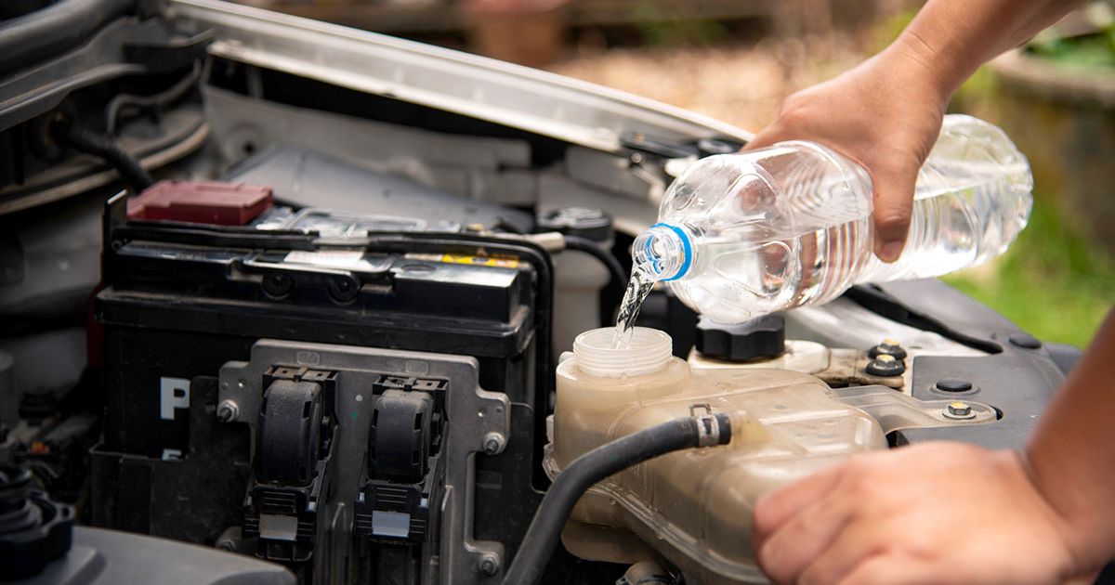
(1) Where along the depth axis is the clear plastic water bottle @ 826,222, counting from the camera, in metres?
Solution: 1.091
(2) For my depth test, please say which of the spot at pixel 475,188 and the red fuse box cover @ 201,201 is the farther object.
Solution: spot at pixel 475,188
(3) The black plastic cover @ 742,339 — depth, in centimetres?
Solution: 102.0
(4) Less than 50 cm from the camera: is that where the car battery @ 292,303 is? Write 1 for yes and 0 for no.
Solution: 0
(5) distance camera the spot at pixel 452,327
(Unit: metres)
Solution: 0.964
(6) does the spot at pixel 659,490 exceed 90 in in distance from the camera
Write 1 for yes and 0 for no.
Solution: 0
